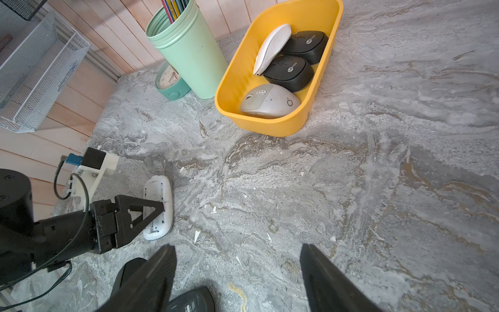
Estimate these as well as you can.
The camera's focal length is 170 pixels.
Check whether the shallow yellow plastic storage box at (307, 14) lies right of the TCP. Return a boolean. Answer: true
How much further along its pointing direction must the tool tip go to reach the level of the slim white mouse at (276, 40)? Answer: about 32.4 centimetres
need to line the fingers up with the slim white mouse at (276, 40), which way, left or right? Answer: right
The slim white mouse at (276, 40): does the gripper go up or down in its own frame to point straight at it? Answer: up
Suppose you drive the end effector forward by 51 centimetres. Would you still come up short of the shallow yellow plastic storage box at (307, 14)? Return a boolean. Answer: false
